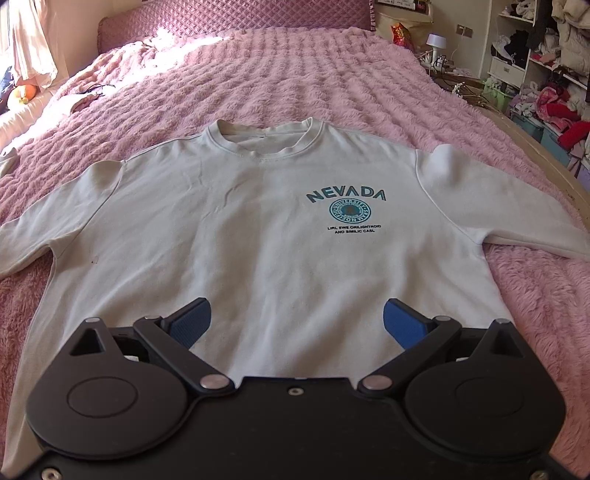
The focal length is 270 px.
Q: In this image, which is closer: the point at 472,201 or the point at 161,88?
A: the point at 472,201
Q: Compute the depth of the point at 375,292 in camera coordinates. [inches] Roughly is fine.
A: 9in
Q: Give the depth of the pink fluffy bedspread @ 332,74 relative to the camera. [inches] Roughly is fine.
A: 31in
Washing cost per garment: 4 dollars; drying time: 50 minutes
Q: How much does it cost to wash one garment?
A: Washing one garment costs 4 dollars.
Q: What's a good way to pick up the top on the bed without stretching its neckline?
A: Lift it by both shoulders
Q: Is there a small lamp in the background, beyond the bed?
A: Yes, there is
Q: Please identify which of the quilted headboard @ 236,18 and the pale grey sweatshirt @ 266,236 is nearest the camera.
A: the pale grey sweatshirt
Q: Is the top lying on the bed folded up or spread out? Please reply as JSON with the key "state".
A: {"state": "spread out"}
